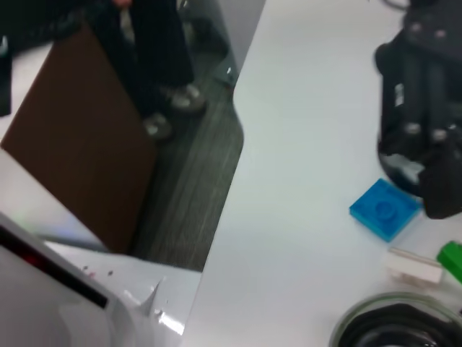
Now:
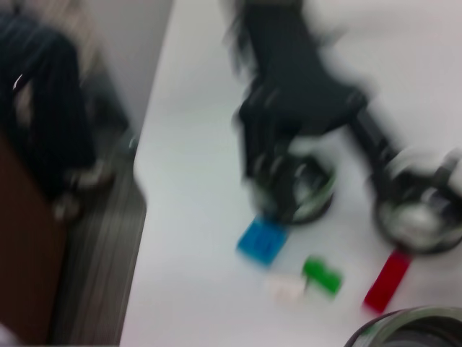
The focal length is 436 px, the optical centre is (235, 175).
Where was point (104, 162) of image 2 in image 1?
[199, 87]
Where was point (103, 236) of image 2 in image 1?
[191, 161]
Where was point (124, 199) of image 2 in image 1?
[215, 127]
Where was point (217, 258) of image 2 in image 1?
[323, 217]
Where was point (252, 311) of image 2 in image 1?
[360, 292]
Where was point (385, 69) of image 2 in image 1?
out of view
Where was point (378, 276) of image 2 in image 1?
out of view
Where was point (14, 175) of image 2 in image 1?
[113, 87]
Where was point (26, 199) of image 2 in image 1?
[122, 113]
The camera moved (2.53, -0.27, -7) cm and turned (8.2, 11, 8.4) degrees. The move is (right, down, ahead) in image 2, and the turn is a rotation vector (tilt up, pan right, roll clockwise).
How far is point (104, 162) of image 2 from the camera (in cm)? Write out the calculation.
Same point in image 1: (199, 87)
Lens distortion: small
With the camera's turn undone = (199, 87) rotated by (-8.2, -11, -8.4) degrees = (106, 161)
Shift in x = 106 - 104 = 2 px, too small to triangulate
Depth: about 141.9 cm
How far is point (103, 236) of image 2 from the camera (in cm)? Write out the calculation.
Same point in image 1: (191, 161)
Lens distortion: small
With the camera's turn undone = (191, 161) rotated by (-8.2, -11, -8.4) degrees = (106, 238)
Shift in x = 106 - 103 = 3 px, too small to triangulate
Depth: about 127.1 cm
